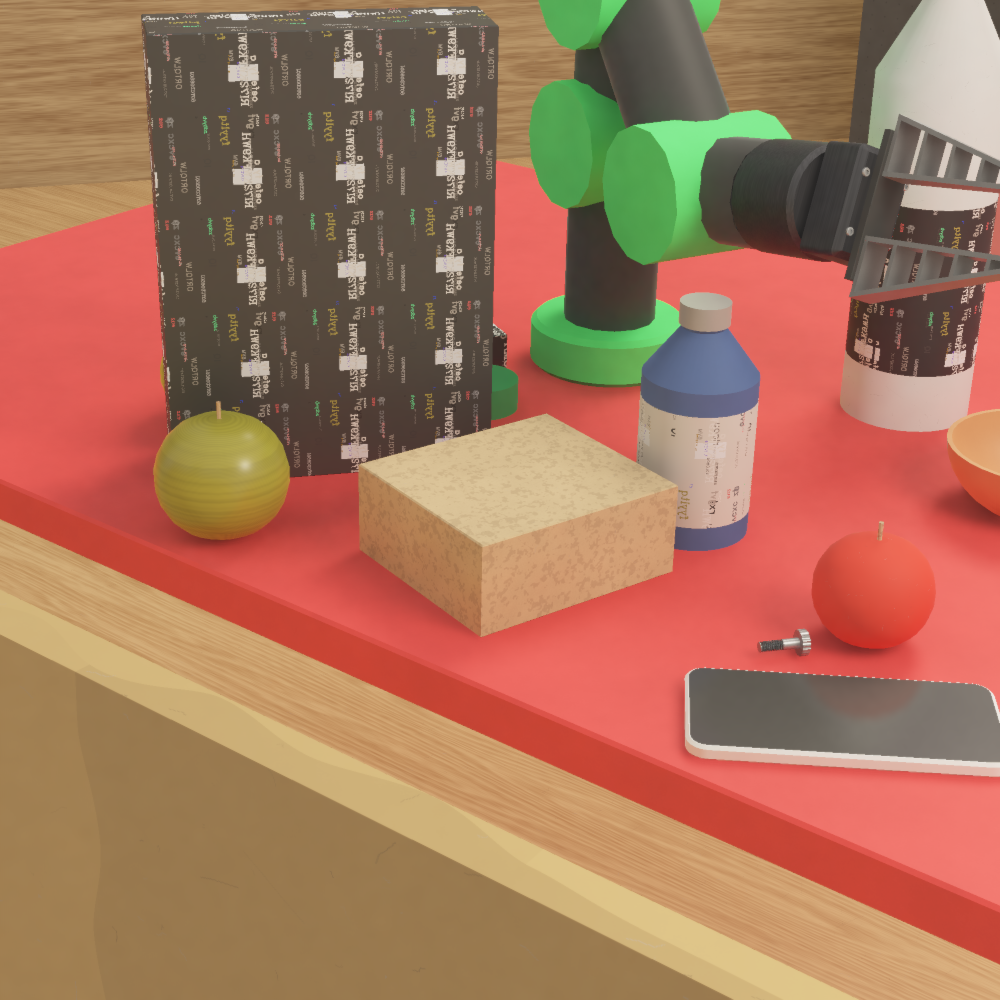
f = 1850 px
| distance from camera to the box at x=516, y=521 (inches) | 39 |
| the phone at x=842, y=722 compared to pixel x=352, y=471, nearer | phone at x=842, y=722 |
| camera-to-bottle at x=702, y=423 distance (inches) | 41 |
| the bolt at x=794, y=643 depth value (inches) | 38 |
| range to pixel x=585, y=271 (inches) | 51 |
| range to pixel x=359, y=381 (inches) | 45 |
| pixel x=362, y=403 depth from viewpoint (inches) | 46 |
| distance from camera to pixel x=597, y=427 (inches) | 49 |
